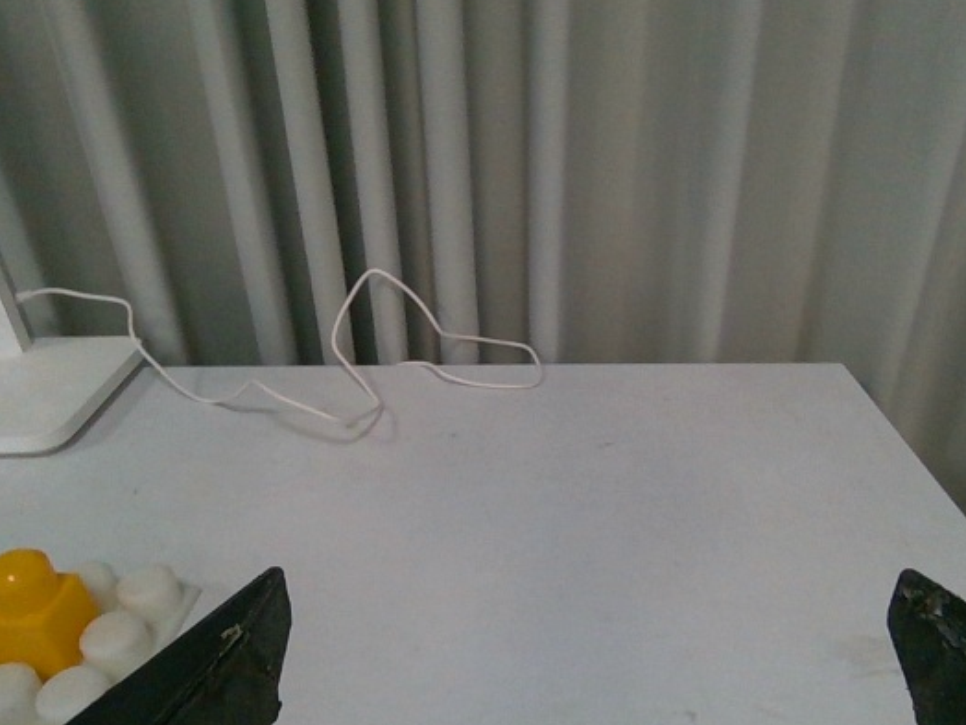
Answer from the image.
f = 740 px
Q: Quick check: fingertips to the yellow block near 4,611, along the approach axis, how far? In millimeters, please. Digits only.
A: 140
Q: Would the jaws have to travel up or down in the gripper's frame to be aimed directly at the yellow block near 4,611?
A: down
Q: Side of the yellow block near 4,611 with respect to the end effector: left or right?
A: left
